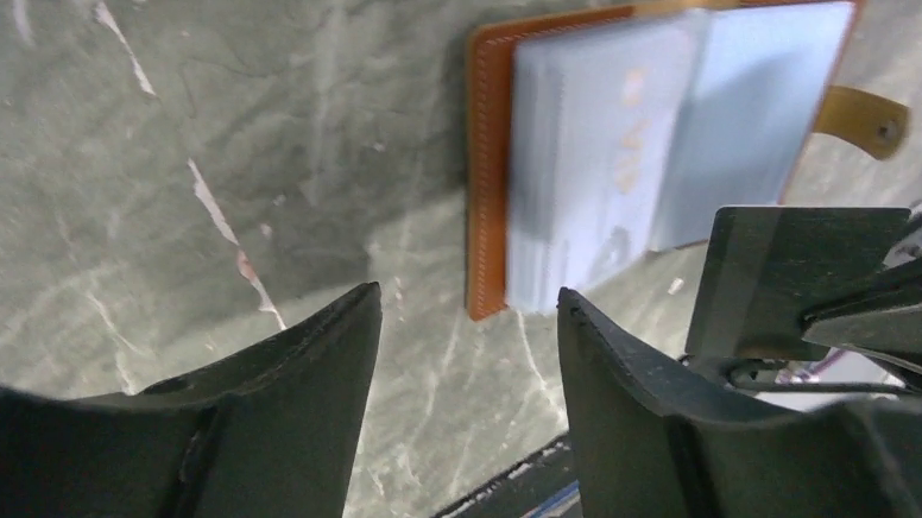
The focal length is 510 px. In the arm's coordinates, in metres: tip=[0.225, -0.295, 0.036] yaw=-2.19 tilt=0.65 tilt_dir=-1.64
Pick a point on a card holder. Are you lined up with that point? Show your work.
Card holder: at (873, 131)
Going straight down, the gripper lands at: (430, 255)
Offset right in the picture ≈ 0.173 m
Offset up in the picture ≈ 0.024 m
Picture right, in the arm's axes = (cos(yaw), sin(yaw)) = (cos(-2.19), sin(-2.19)) = (-0.580, -0.814)
Picture up, in the arm's axes = (-sin(yaw), cos(yaw)) = (0.814, -0.580)
Move = offset right · picture right + offset up · picture up = 0.173 · (-0.580, -0.814) + 0.024 · (0.814, -0.580) = (-0.081, -0.155) m
Goal = tip + move = (0.225, -0.295) + (-0.081, -0.155) = (0.144, -0.450) m
Length of the move = √((-0.081)² + (-0.155)²) = 0.175 m
Lined up (within 0.02 m)? 0.175 ≥ 0.02, so no
